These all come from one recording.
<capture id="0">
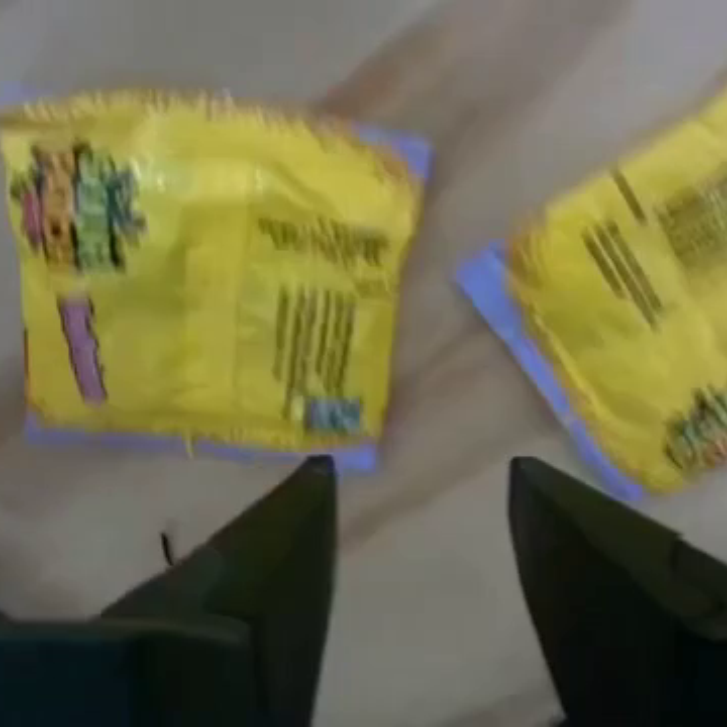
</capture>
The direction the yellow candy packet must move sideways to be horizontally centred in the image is right.
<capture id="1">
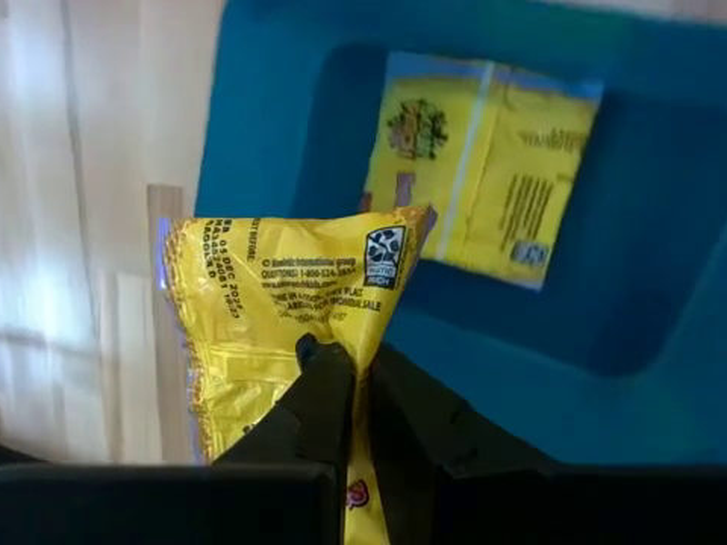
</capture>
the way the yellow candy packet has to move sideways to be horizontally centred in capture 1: left.
